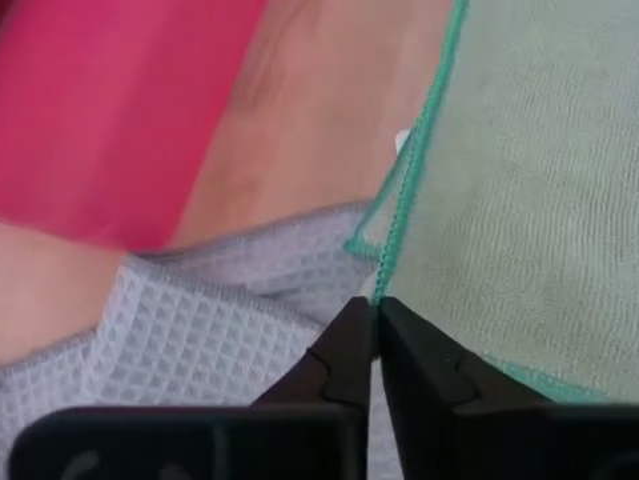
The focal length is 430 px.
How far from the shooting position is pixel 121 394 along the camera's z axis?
0.17 meters

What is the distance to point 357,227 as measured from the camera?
0.19 meters

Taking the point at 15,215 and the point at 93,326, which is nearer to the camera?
the point at 93,326

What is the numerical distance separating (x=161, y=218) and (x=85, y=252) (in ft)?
0.15

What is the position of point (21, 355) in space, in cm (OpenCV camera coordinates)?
(-14.3, 5.5, 21.1)

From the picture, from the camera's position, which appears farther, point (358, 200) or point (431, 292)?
point (358, 200)

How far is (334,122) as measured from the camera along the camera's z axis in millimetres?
213

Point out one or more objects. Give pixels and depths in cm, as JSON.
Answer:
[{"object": "grey waffle towel", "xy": [175, 335], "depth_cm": 17.6}]

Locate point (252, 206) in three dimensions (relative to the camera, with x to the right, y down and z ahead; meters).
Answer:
(-0.032, -0.016, 0.209)

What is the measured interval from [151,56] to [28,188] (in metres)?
0.10

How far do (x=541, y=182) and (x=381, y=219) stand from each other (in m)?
0.07

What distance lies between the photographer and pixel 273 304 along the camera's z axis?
0.594ft

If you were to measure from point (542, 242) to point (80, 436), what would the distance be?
0.17 metres

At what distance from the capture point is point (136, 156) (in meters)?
0.23

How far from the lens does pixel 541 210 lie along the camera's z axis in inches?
6.79

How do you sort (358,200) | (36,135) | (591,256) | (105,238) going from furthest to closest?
(36,135) → (105,238) → (358,200) → (591,256)

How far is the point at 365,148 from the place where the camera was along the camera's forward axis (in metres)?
0.20

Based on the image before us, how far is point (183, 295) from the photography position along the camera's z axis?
0.18 meters
